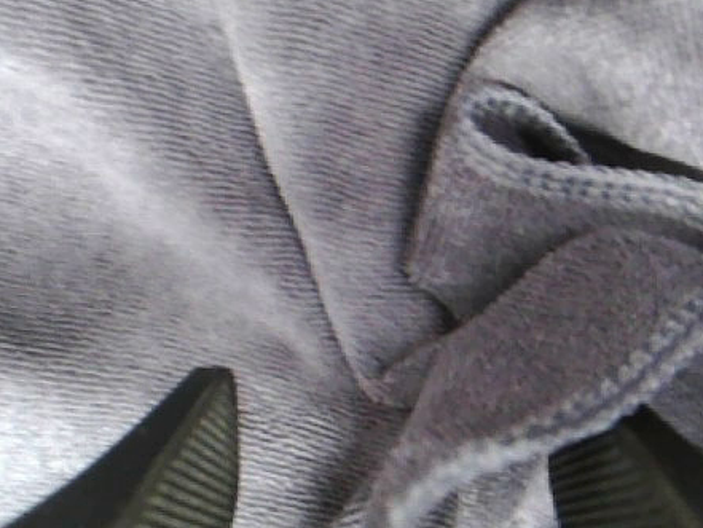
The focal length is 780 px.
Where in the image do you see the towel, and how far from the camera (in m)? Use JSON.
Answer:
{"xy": [364, 107], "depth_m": 0.146}

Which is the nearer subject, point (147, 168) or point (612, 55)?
point (612, 55)

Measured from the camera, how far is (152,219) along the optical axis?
0.154 metres

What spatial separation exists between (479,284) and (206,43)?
0.069m

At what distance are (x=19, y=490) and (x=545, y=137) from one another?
120 mm

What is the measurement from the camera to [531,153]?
0.141 meters

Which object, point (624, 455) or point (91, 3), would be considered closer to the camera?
point (624, 455)

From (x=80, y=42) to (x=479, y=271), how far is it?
85 millimetres

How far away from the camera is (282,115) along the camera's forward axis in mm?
147

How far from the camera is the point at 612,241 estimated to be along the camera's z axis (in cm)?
13.3

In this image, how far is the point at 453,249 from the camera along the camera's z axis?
150mm

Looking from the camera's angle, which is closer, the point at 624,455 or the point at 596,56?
the point at 624,455

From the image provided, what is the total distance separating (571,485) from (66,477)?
100 mm

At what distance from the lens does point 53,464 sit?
0.524 ft

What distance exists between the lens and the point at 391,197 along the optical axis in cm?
15.2

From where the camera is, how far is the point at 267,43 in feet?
0.465

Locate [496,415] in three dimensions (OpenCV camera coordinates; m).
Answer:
(0.019, 0.020, 0.103)

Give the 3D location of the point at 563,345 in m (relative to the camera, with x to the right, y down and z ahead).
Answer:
(0.031, 0.012, 0.114)
